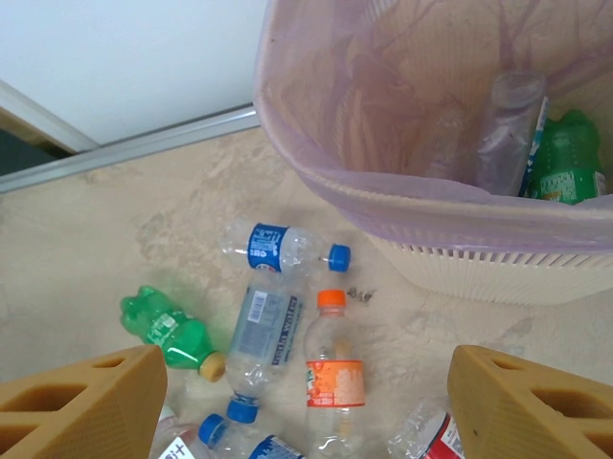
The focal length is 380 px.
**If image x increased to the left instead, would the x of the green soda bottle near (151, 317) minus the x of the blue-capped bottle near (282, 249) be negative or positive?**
positive

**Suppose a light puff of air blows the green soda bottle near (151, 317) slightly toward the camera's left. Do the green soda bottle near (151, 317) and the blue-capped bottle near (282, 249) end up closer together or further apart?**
further apart

